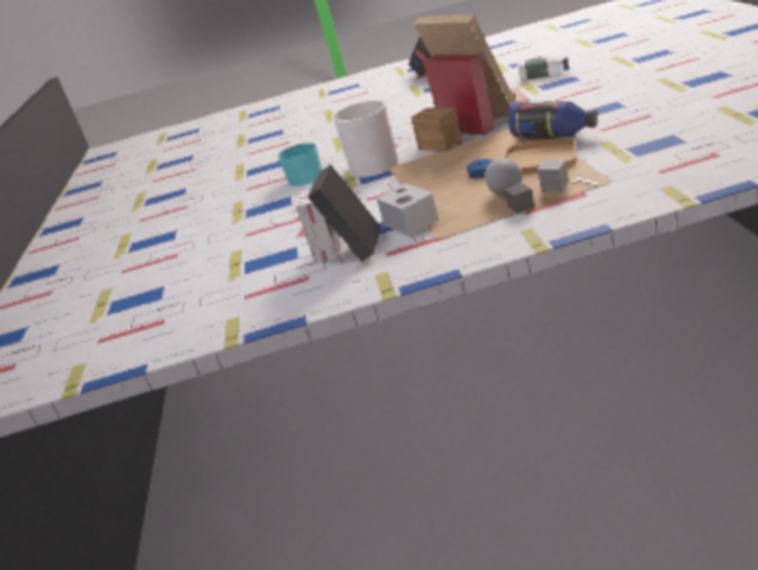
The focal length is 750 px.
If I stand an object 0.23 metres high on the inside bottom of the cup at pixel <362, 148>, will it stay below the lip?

no

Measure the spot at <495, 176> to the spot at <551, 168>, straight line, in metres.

0.08 metres

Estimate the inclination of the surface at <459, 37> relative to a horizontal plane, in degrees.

69°

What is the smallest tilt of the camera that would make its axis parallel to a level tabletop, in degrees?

30°

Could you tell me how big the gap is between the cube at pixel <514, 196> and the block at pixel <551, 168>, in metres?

0.03 metres

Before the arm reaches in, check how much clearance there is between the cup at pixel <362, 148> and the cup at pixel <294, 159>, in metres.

0.05 metres

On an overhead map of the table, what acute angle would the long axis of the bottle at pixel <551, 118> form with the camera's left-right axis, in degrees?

34°

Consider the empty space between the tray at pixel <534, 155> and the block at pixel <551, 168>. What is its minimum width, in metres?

0.04 metres

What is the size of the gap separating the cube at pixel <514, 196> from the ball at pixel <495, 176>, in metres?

0.01 metres

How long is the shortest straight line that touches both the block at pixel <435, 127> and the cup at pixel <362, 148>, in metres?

0.04 metres

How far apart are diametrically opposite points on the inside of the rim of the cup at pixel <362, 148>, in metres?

0.09 metres

